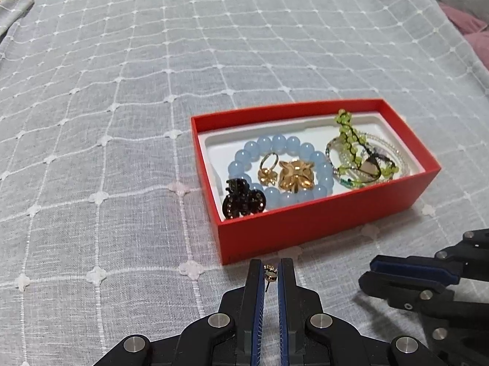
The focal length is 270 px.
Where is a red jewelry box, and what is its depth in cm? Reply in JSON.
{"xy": [269, 231], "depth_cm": 16.4}
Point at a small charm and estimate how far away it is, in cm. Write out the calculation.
Location: (244, 201)
Edge pixels: (223, 200), (262, 192)
Size in the image = √((262 − 223)² + (200 − 192)²) = 40 px
Real size ≈ 2.3 cm
Distance = focal length × real size ÷ size in the image = 270 × 2.3 ÷ 40 = 15.5 cm
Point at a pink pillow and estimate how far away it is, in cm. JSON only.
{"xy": [465, 22], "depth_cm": 68.0}
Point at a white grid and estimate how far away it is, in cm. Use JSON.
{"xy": [371, 53], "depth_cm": 48.3}
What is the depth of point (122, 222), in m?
0.186
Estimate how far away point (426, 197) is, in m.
0.245
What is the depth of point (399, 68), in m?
0.450
